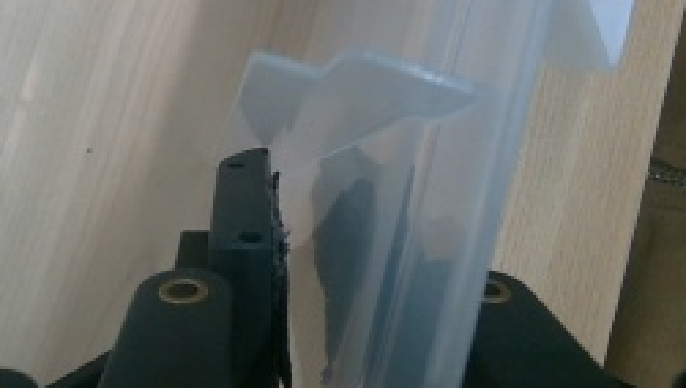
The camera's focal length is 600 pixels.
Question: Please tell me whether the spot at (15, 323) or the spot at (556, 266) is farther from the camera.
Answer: The spot at (556, 266).

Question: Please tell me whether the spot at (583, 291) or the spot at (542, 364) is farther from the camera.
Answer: The spot at (583, 291).

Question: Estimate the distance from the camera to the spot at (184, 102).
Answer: Approximately 14.4 centimeters.

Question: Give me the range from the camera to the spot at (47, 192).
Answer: Approximately 13.4 centimeters.

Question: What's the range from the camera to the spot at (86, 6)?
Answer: Approximately 13.8 centimeters.

